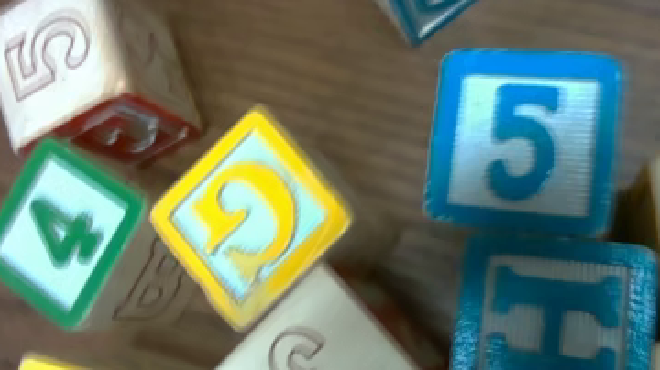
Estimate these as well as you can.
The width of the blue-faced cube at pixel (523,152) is 2.8 cm.
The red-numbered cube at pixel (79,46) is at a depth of 12.1 cm.
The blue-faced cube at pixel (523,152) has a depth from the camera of 9.1 cm.
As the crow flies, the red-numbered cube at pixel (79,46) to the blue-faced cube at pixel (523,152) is 9.4 cm.
